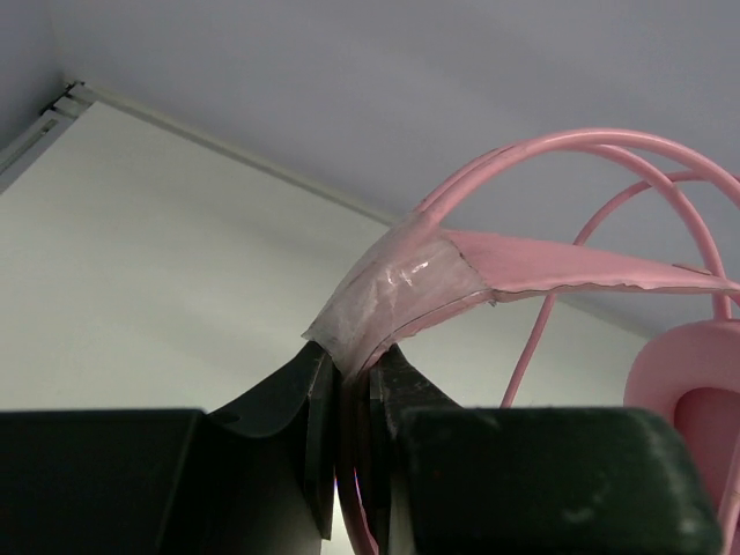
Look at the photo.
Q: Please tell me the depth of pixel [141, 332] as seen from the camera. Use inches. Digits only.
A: 18
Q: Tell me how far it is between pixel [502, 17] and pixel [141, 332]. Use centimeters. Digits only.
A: 46
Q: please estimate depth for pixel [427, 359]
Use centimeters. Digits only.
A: 55
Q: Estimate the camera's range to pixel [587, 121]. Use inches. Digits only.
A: 19
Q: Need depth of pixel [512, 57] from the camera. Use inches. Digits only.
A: 17
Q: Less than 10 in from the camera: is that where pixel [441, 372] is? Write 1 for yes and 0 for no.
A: 0
